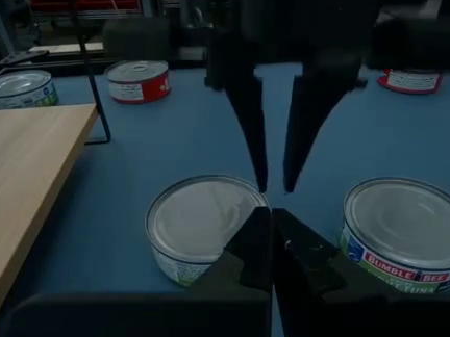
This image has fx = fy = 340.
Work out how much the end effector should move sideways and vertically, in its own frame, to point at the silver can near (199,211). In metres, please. Left 0.042 m / down 0.052 m
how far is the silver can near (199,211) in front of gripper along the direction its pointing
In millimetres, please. About 110 mm
